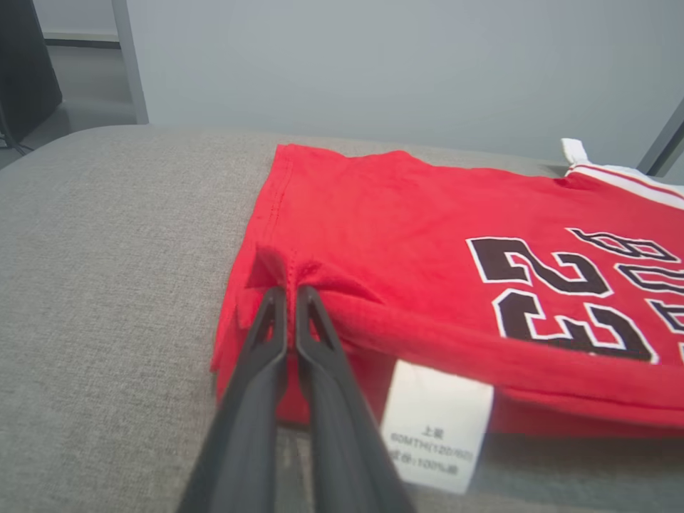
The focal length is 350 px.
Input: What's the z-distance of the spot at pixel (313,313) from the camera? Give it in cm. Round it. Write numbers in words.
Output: Nine centimetres
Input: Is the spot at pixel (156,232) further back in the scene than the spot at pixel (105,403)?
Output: Yes
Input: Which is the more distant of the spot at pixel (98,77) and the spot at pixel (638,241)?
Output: The spot at pixel (98,77)
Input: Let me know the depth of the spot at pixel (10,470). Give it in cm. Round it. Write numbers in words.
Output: Twelve centimetres
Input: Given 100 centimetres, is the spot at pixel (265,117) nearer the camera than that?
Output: Yes
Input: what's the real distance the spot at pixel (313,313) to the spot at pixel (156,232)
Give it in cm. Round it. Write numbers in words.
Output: Eighteen centimetres
